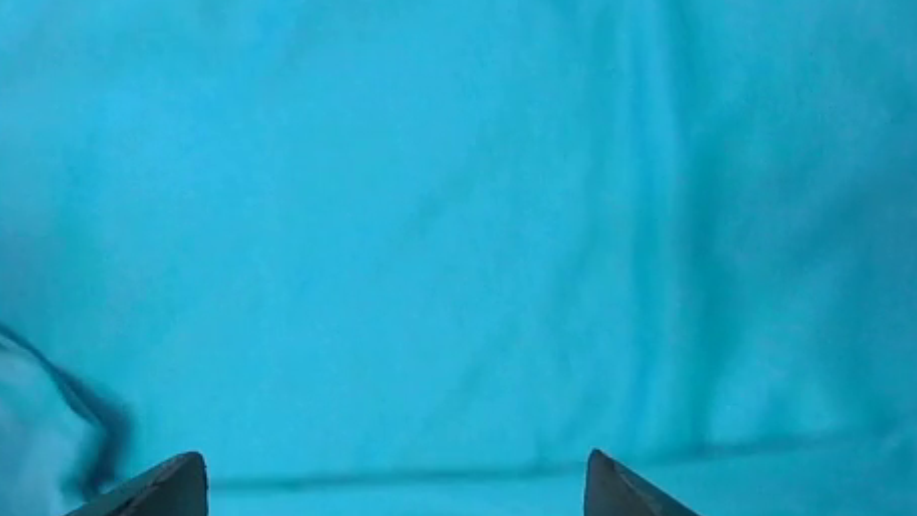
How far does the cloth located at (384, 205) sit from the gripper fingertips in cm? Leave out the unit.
17.3
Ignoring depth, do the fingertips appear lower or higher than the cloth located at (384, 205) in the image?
lower
